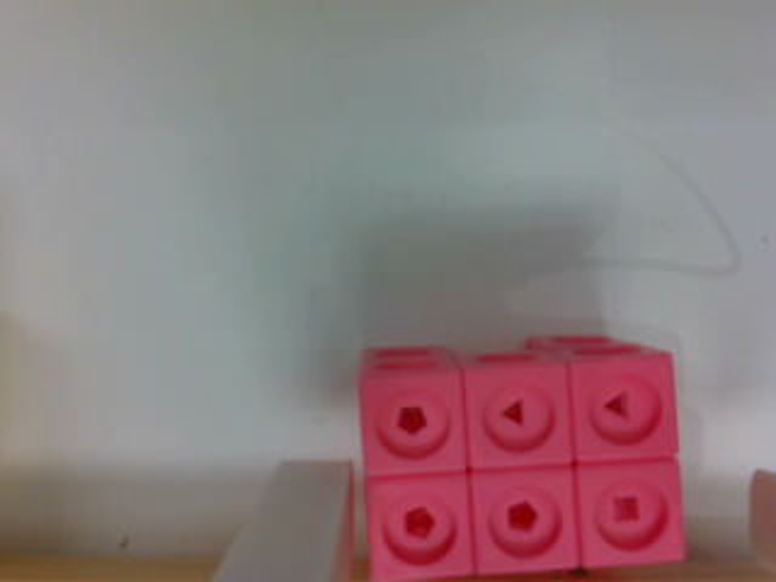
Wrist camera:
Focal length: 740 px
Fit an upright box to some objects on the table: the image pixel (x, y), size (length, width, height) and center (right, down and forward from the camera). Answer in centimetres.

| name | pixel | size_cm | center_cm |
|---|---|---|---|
| pink plastic cube | [411, 398] | [2.0, 1.9, 3.7] | [0.4, 2.3, 15.6] |

